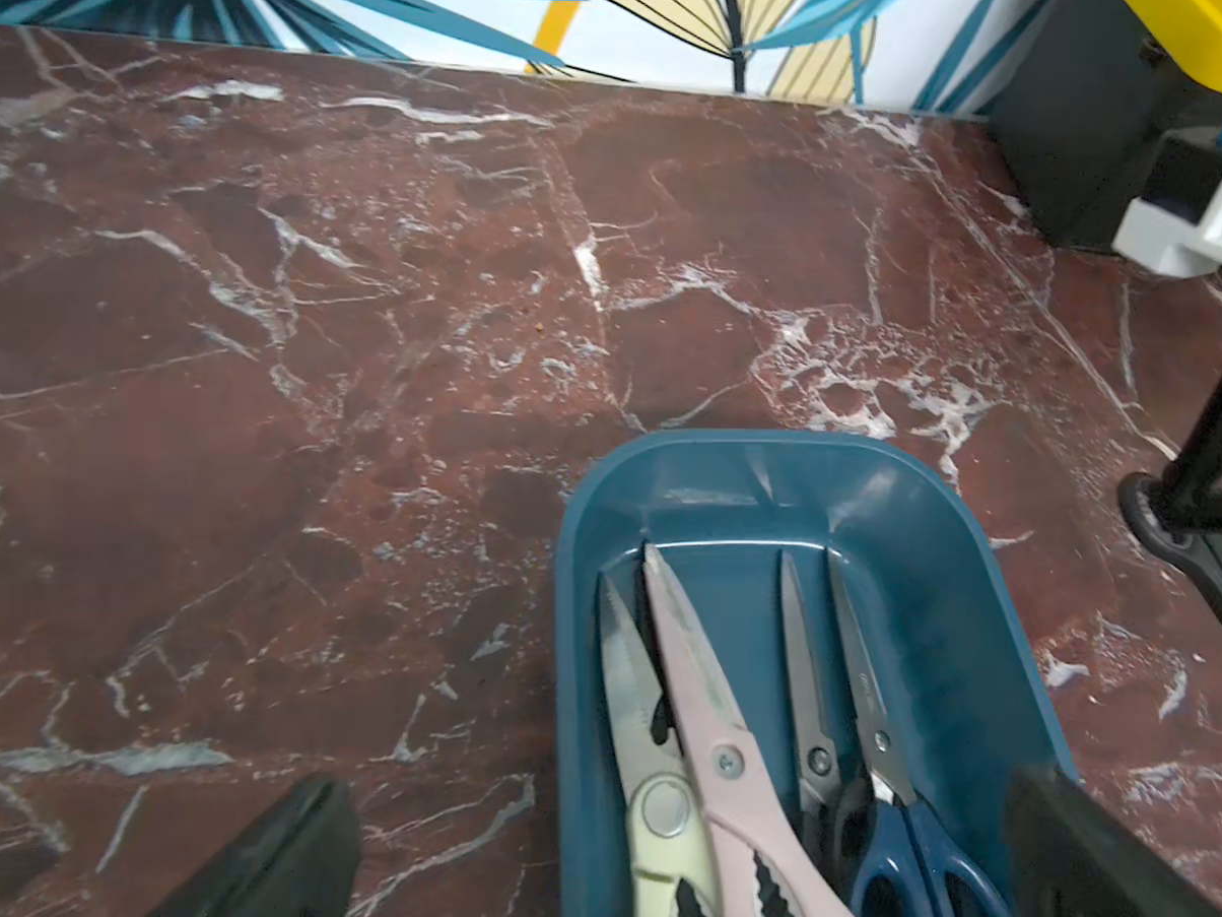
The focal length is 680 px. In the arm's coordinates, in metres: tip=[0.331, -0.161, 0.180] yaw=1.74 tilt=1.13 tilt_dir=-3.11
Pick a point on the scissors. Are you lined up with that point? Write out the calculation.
Scissors: pixel (751, 830)
Where the gripper would land if it went straight down: (566, 866)
Gap right in the image ≈ 0.063 m
Gap up in the image ≈ 0.014 m
Image right, in the arm's axes = (cos(yaw), sin(yaw)) = (cos(1.74), sin(1.74)) = (-0.168, 0.986)
Image up, in the arm's axes = (-sin(yaw), cos(yaw)) = (-0.986, -0.168)
Move = gap right * image right + gap up * image up = 0.063 * (-0.168, 0.986) + 0.014 * (-0.986, -0.168) = (-0.024, 0.060) m
Target = tip + move = (0.331, -0.161) + (-0.024, 0.060) = (0.307, -0.101) m
Length of the move = sqrt((-0.024)^2 + 0.060^2) = 0.065 m
Lined up (within 0.02 m)? 0.065 >= 0.02, so no
